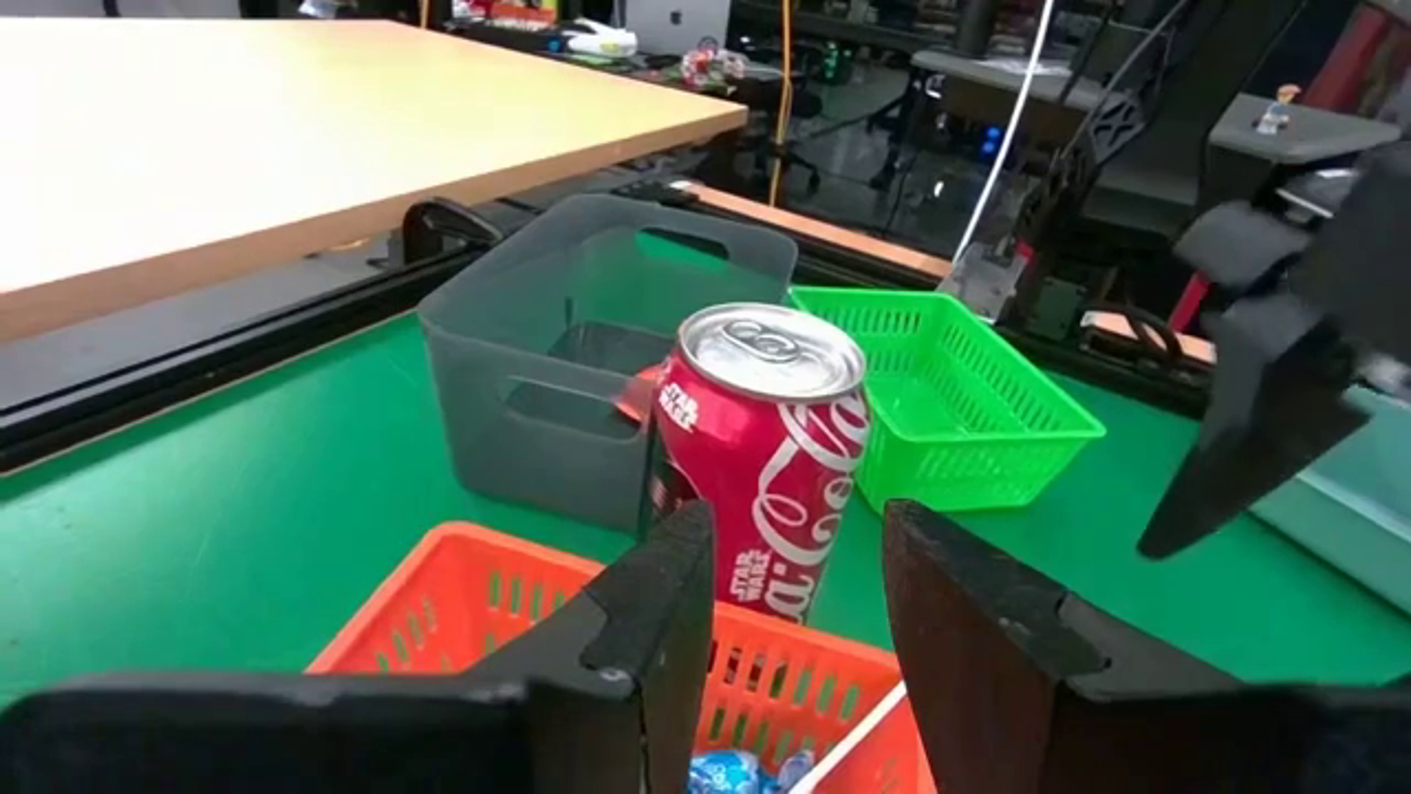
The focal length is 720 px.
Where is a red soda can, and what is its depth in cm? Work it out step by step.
Pixel: (759, 451)
Edge pixels: (656, 424), (852, 483)
Size in pixels = sqrt((852 - 656)^2 + (483 - 424)^2) = 205 px
Real size ≈ 5.8 cm
Depth = focal length * real size / size in pixels = 720 * 5.8 / 205 = 20.4 cm
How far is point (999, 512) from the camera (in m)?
0.357
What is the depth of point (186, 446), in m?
0.309
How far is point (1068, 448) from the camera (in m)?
0.331
